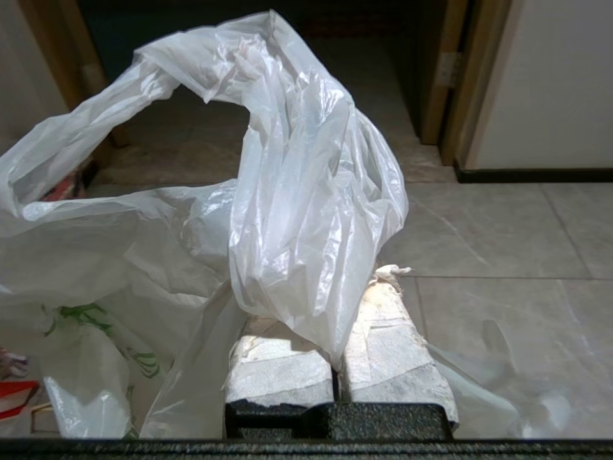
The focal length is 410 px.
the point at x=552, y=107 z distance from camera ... 111.2 cm.
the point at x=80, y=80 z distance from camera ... 126.2 cm.
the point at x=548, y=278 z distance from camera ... 102.1 cm.
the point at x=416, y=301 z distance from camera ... 98.5 cm.
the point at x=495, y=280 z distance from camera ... 102.4 cm.
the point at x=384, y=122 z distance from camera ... 154.8 cm.
